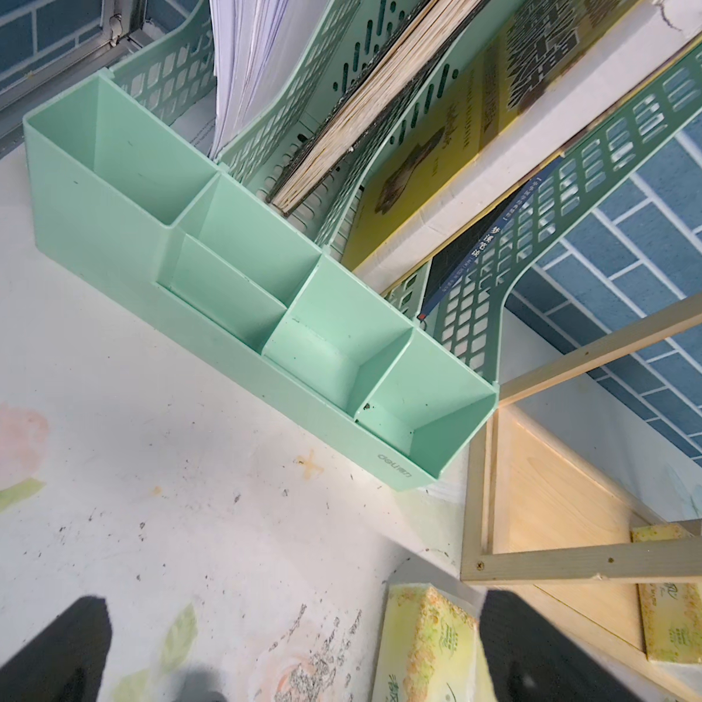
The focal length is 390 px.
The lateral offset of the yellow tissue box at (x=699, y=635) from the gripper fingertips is 34.6 cm to the right.
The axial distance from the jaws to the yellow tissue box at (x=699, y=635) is 14.3 cm.
